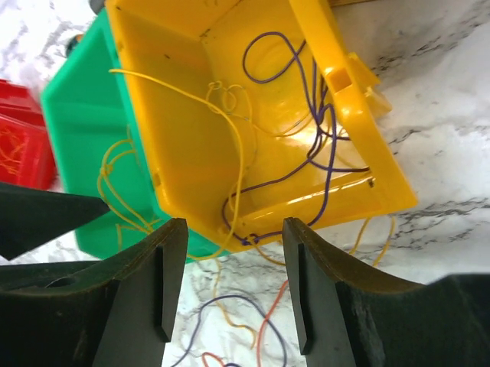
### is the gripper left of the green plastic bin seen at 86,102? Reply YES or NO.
NO.

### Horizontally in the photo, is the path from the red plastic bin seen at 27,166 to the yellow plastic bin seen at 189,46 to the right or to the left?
Right.

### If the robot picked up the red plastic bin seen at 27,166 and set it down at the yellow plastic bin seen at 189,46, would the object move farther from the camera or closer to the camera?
Closer.

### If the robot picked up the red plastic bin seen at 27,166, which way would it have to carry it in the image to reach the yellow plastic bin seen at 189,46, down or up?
Up.

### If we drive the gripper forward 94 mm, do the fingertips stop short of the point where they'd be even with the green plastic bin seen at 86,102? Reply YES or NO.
YES.

